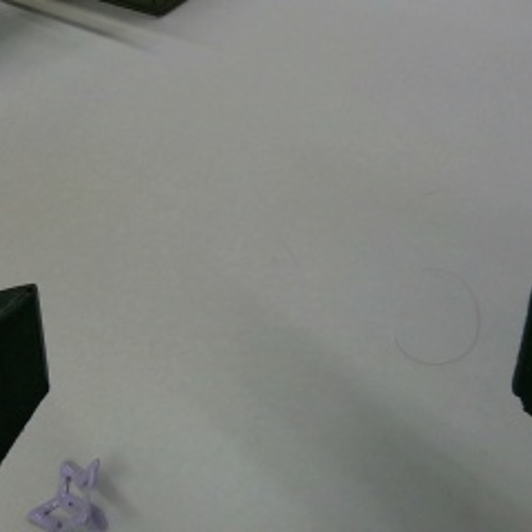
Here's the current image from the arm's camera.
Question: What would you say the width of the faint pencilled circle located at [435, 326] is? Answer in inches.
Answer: 1.0

